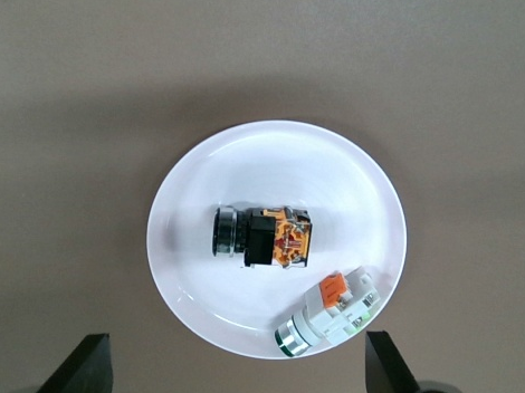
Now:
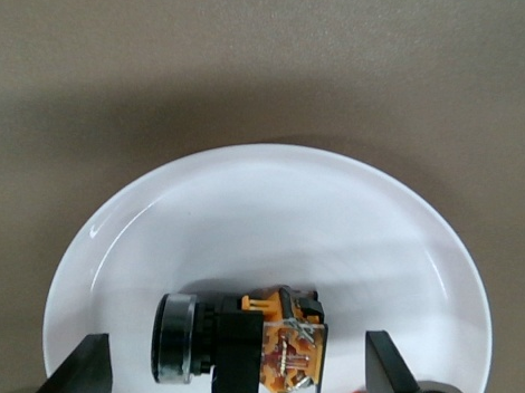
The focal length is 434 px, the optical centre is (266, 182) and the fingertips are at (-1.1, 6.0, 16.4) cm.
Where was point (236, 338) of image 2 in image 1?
[260, 229]
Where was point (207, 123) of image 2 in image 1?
[242, 107]
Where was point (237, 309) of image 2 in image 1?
[261, 215]
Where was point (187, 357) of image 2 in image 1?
[232, 242]
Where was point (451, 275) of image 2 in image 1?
[386, 202]
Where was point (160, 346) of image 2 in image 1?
[217, 234]
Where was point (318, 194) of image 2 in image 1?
[309, 151]
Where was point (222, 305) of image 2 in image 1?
[252, 213]
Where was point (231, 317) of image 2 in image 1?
[257, 219]
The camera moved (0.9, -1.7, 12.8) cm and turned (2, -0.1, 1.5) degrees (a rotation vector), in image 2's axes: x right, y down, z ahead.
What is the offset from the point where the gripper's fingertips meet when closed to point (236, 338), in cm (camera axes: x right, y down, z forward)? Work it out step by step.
Same point in image 1: (260, 229)
Lens distortion: small
With the camera's turn undone = (260, 229) rotated by (-2, 0.1, -1.5) degrees = (262, 245)
Shift in y = 245 - 338 = -93 px
Pixels from centre = 245 - 182 = 63 px
Depth = (focal length · move down - pixels from centre · move ahead) / shift = (434 · (-1.7) - 63 · 12.8) / (-93) = (-737.8 - 806.4) / (-93) = -1544.2 / (-93) = 16.6 cm
Right of the camera = (x - centre x) · depth / focal length = (236 - 266) · 16.6 / 434 = -1.1 cm
Down from the camera = (y - centre y) · depth / focal length = (338 - 182) · 16.6 / 434 = 6.0 cm
From the fingertips = (right, down, depth) - fingertips = (-1.1, 6.0, 16.6) - (-1.1, 6.0, 16.4) = (0.0, 0.0, 0.2) cm
Would the fingertips close on that exact spot? yes
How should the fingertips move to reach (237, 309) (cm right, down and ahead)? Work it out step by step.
Same point in image 1: (261, 215)
Lens distortion: small
With the camera's turn undone = (261, 215) rotated by (-2, 0.1, -1.5) degrees = (263, 230)
Shift in y = 230 - 309 = -79 px
Pixels from centre = 230 - 182 = 48 px
Depth = (focal length · move down - pixels from centre · move ahead) / shift = (434 · (-1.7) - 48 · 12.8) / (-79) = (-737.8 - 614.4) / (-79) = -1352.2 / (-79) = 17.1 cm
Right of the camera = (x - centre x) · depth / focal length = (237 - 266) · 17.1 / 434 = -1.1 cm
Down from the camera = (y - centre y) · depth / focal length = (309 - 182) · 17.1 / 434 = 5.0 cm
From the fingertips = (right, down, depth) - fingertips = (-1.1, 5.0, 17.1) - (-1.1, 6.0, 16.4) = (0.0, -1.0, 0.7) cm
Would the fingertips close on that exact spot? maybe
